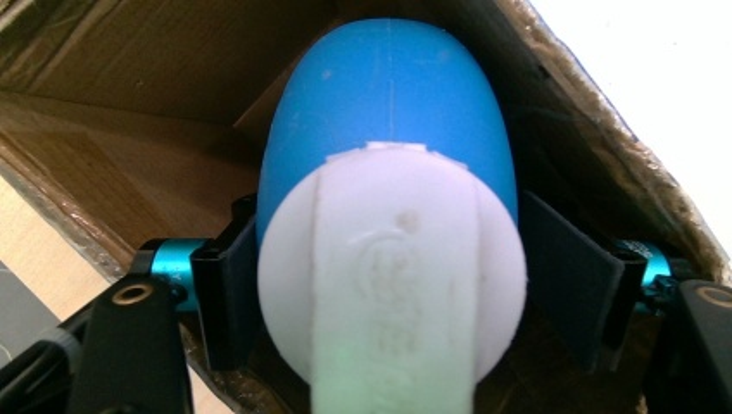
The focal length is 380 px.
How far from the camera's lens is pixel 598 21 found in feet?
0.722

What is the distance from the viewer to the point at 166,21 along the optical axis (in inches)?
4.45

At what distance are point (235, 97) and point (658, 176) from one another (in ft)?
0.615

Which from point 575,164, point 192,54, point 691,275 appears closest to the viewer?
point 691,275

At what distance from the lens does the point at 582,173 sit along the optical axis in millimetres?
85

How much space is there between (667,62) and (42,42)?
11.41 inches

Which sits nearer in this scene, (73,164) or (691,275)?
(691,275)

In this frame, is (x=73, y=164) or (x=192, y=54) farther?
(x=192, y=54)

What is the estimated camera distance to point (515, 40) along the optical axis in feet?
0.238

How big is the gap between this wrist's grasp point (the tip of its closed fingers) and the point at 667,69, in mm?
219

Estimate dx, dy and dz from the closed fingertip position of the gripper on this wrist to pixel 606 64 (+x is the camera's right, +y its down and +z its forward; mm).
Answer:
(134, -93, 109)

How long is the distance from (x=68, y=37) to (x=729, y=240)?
0.332m

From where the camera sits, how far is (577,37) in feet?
0.727

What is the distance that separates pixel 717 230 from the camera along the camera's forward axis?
0.751ft

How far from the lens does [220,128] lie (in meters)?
0.206

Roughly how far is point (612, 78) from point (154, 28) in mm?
240

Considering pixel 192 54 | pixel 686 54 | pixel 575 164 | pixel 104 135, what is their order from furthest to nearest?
1. pixel 686 54
2. pixel 192 54
3. pixel 104 135
4. pixel 575 164

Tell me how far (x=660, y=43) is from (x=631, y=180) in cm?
21.0

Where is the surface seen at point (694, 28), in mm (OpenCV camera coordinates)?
(191, -104, 217)

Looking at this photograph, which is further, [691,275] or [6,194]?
[6,194]

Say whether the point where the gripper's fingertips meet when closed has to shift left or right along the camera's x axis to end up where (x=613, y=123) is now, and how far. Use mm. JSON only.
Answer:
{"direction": "right", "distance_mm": 36}

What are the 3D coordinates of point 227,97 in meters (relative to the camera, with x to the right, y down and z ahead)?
(-0.071, -0.056, 0.190)

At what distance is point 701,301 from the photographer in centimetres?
5.8

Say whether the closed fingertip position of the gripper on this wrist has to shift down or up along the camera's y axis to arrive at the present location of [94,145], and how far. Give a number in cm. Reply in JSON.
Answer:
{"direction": "up", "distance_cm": 2.4}

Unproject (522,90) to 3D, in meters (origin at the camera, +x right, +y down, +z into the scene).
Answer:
(0.031, -0.023, 0.075)

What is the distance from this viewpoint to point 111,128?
0.380ft

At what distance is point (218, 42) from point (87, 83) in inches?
2.07
